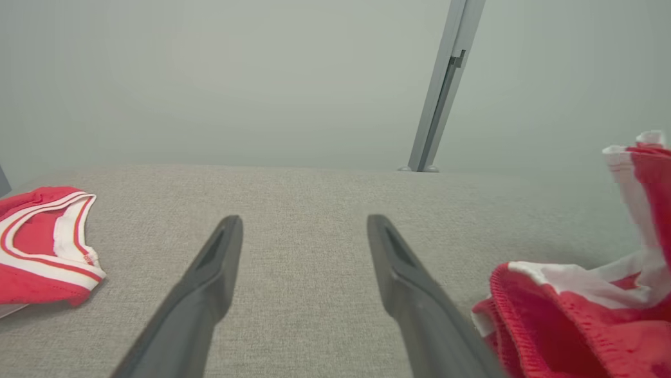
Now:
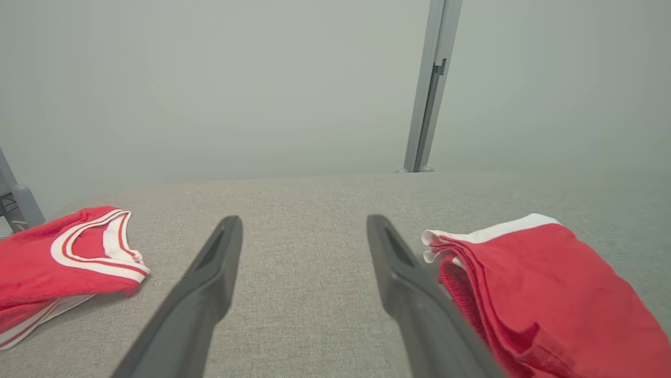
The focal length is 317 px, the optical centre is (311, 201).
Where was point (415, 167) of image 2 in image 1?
[420, 166]
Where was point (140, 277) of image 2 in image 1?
[91, 283]
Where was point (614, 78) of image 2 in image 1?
[636, 88]
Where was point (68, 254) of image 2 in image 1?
[7, 245]
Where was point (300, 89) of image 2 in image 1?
[303, 69]
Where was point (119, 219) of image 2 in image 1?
[81, 203]
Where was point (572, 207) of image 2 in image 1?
[604, 225]
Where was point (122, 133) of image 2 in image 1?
[102, 104]
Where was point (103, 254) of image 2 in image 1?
[50, 248]
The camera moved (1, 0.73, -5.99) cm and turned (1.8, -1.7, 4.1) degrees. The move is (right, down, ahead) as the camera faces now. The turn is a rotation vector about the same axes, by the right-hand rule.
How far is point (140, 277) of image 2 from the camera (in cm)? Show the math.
Same point in image 1: (91, 283)
Lens distortion: small
Corrected for the turn = (91, 283) rotated by (-1.8, 1.7, -4.1) degrees = (109, 307)
Disparity in x = 109 − 140 = -31 px
Pixels from centre = 109 − 311 = -202 px
Depth = (focal length × move right − pixels from centre × move ahead) ÷ disparity = (317 × 1 − (-202) × (-5.99)) ÷ (-31) = (317 − 1209.98) ÷ (-31) = -892.98 ÷ (-31) = 28.8 cm
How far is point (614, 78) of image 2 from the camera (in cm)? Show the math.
Same point in image 1: (636, 88)
Lens distortion: too large to triangulate
Depth ≈ 74.2 cm
